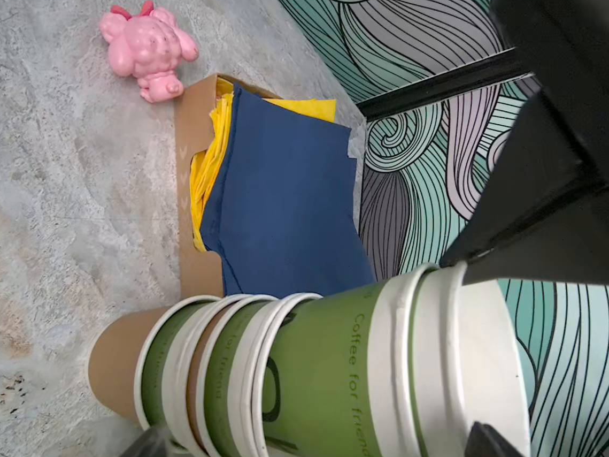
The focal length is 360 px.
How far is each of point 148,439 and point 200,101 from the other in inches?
11.15

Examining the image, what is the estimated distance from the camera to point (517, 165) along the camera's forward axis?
94 millimetres

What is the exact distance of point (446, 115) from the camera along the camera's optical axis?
651 mm

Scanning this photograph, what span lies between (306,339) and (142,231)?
206mm

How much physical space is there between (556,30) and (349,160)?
397mm

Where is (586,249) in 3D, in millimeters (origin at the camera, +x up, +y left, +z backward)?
(-5, -66, -82)

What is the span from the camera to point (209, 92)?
12.23 inches

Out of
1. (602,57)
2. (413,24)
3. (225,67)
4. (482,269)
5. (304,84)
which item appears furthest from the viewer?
(413,24)

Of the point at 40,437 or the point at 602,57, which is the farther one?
the point at 40,437

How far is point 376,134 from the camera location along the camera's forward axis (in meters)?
0.726

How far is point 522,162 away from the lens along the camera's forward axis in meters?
0.093

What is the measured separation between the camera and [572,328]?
44.9 centimetres

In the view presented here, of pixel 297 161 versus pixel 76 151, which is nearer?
pixel 76 151

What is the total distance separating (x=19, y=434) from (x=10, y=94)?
19.9 centimetres

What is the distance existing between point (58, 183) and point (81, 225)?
31 mm

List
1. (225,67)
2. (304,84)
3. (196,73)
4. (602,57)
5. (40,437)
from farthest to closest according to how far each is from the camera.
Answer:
(304,84)
(225,67)
(196,73)
(40,437)
(602,57)

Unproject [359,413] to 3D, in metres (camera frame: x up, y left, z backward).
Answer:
(-0.061, -0.020, -0.125)

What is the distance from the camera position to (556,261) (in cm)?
9.2

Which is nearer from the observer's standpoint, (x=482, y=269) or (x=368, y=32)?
(x=482, y=269)

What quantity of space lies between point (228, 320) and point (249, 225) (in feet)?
0.536

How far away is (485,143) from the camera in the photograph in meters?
0.593

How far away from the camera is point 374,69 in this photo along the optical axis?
0.656 meters

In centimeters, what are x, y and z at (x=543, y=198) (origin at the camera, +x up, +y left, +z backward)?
(0.7, -6.0, -8.9)
